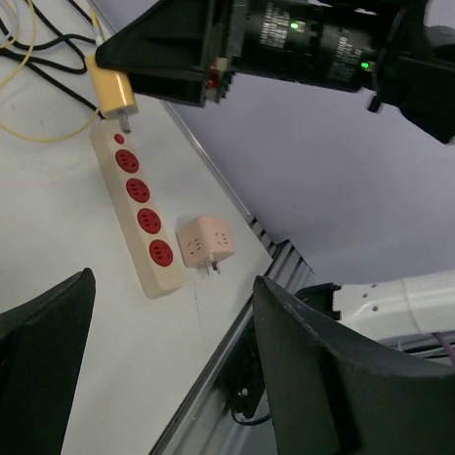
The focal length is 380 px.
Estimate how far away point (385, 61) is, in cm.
26.8
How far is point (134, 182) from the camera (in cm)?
50.5
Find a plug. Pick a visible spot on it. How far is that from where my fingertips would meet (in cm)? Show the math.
Where the fingertips would meet: pixel (172, 282), depth ≈ 14.9 cm
Plug: pixel (114, 94), depth ≈ 28.5 cm
Forward = object depth - fingertip depth = 28.5 - 14.9 = 13.6 cm
Right of the fingertips ≈ -4.9 cm
Down from the fingertips ≈ -12.4 cm
Distance = sqrt(forward^2 + right^2 + down^2) = sqrt(13.6^2 + (-4.9)^2 + (-12.4)^2) = 19.0 cm
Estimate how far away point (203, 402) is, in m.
0.46
